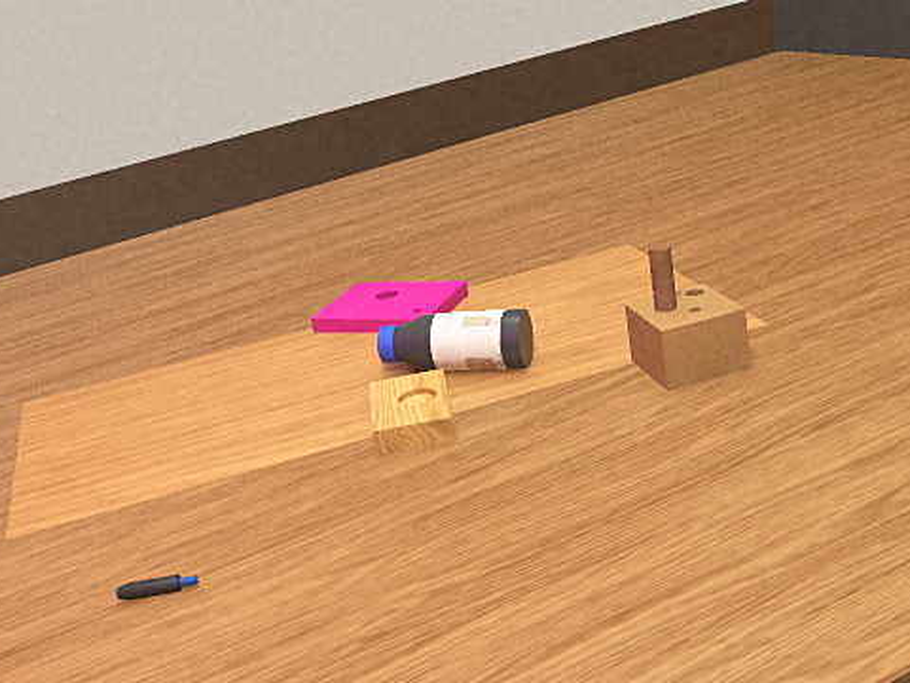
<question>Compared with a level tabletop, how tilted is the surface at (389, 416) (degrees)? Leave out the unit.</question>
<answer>0</answer>
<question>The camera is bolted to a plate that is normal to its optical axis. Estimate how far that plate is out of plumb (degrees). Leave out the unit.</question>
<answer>22</answer>
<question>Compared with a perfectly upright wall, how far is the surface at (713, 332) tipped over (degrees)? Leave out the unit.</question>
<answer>0</answer>
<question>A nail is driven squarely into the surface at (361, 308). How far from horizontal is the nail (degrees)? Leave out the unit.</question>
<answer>90</answer>
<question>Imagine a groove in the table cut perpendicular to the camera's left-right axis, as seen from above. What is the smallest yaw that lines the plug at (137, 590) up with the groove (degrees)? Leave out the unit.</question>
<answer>90</answer>
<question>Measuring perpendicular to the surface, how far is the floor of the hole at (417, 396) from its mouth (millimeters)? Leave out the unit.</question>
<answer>5</answer>
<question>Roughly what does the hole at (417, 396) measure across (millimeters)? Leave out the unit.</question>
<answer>28</answer>
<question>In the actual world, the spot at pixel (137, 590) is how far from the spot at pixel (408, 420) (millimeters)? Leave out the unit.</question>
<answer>220</answer>
